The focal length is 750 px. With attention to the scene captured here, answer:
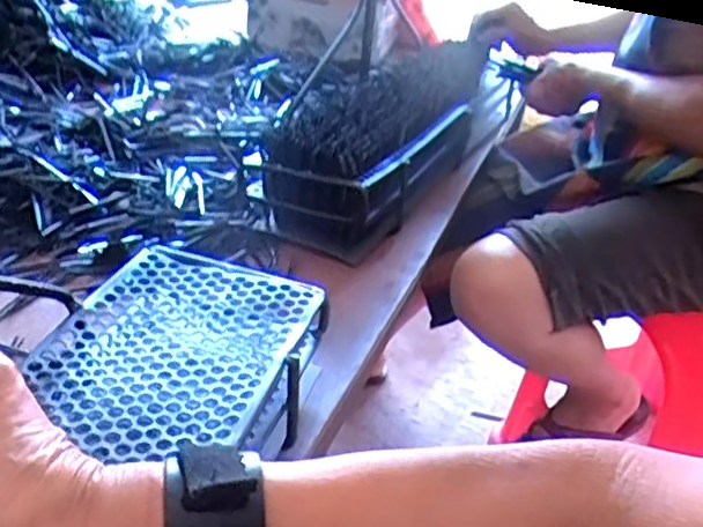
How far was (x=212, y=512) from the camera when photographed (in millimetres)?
266

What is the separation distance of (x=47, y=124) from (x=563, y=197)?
700 millimetres

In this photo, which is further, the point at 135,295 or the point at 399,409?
the point at 399,409

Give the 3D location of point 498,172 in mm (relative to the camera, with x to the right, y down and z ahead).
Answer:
(213, -131, 1076)

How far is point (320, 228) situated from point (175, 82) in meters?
0.505

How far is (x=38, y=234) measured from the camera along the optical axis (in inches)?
28.86

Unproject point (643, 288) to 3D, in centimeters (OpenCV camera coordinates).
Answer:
(32.7, 2.8, 83.4)

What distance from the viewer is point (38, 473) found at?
0.255 metres

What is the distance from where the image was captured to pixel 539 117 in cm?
100.7

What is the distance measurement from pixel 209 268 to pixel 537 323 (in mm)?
426

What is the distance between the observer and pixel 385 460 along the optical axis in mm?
287

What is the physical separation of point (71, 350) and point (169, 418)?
0.280ft

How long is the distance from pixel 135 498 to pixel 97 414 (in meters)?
0.158

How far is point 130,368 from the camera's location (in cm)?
44.9

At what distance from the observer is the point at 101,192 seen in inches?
31.56

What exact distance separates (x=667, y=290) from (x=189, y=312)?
0.585m

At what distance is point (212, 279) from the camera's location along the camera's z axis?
54.2 cm

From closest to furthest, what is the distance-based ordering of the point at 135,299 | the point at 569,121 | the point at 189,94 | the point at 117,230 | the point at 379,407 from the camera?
the point at 135,299 → the point at 117,230 → the point at 569,121 → the point at 189,94 → the point at 379,407

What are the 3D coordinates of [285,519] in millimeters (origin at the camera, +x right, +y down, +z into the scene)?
(-24, 94, 273)

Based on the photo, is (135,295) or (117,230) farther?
(117,230)

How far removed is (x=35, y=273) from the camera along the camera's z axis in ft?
2.261

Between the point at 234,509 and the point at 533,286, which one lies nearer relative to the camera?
the point at 234,509

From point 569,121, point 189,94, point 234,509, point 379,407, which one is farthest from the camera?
point 379,407
